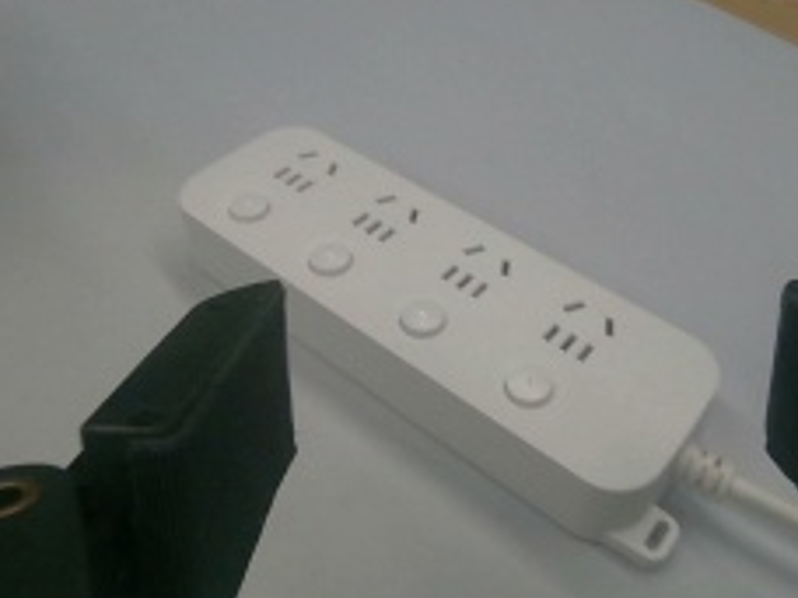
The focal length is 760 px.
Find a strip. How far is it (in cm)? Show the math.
Location: (453, 309)
Endpoints: (403, 410), (501, 232)
Span in the image = √((501 - 403)² + (410 - 232)²) = 203 px
Real span ≈ 7.4 cm
Distance from the camera = focal length × real span / span in the image = 760 × 7.4 / 203 = 27.7 cm
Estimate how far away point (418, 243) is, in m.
0.274
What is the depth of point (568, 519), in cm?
22.8
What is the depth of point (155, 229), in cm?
32.1
